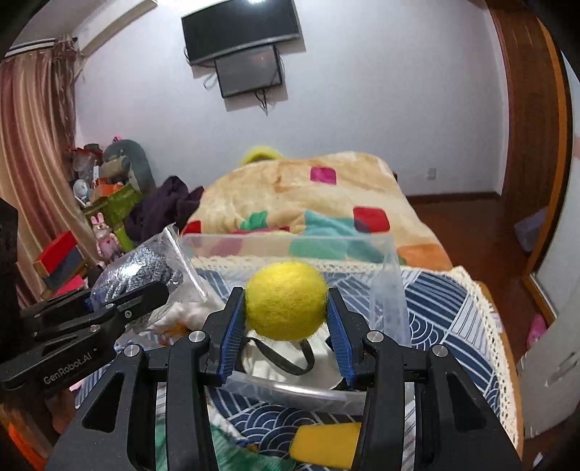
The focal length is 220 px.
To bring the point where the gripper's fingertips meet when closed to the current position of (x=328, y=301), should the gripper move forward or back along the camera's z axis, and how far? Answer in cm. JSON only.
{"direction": "back", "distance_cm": 2.2}

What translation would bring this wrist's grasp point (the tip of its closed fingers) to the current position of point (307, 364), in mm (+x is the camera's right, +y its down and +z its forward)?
(19, 66, 37)

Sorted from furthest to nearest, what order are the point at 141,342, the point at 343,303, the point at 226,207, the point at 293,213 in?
the point at 226,207, the point at 293,213, the point at 141,342, the point at 343,303

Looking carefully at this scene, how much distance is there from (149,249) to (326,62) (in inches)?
57.97

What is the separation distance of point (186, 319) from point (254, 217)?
47.5 cm

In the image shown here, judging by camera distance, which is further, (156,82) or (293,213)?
(156,82)

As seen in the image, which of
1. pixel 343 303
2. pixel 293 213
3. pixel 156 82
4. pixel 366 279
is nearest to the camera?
pixel 343 303

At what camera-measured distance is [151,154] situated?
144.1cm

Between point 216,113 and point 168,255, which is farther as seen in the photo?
point 216,113

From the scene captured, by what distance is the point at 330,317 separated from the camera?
0.102m

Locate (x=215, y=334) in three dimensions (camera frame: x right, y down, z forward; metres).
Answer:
(-0.026, 0.036, 0.078)

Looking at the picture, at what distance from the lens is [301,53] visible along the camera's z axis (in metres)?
1.022

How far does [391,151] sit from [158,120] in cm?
169.1

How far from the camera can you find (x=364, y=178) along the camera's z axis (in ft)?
2.193

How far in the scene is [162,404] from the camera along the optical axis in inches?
5.04

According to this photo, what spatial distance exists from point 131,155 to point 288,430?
72.09 inches

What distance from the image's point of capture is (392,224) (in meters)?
0.471

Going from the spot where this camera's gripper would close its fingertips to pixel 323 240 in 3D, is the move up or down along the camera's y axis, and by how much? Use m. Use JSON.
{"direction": "up", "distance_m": 0.037}

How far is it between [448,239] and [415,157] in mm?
633

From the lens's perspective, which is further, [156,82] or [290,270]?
[156,82]

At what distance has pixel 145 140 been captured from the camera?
137.7cm

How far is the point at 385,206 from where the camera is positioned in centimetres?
54.0

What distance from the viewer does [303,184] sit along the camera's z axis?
2.140ft

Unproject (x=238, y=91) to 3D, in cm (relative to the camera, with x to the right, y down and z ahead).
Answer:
(-27.4, -91.2, 113.5)

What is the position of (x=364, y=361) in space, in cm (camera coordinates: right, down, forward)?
(2.8, 4.2, 6.6)

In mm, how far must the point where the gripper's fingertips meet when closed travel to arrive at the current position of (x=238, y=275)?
187

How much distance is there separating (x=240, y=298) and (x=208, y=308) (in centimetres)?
6.4
